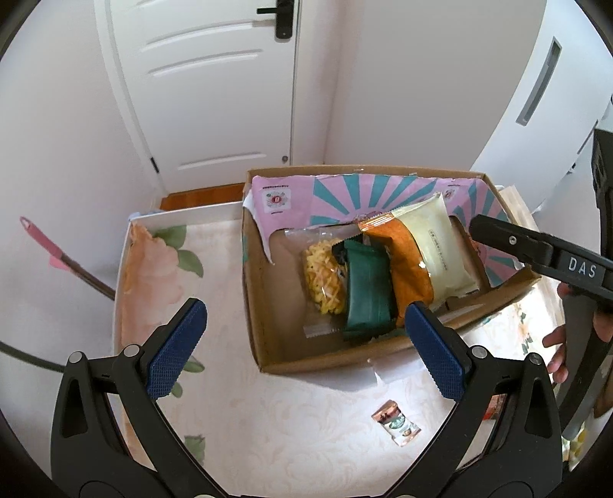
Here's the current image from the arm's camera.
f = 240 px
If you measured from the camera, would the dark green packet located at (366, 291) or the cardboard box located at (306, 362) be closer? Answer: Looks like the cardboard box.
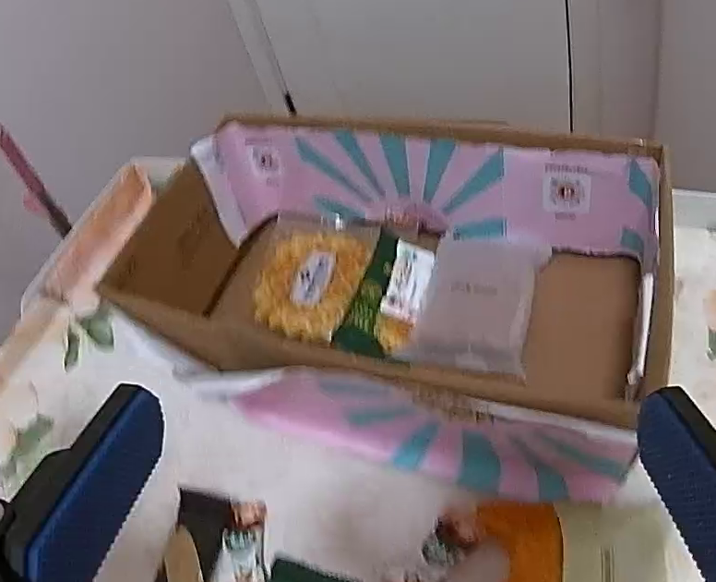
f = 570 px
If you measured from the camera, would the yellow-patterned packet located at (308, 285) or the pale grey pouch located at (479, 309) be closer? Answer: Looks like the pale grey pouch.
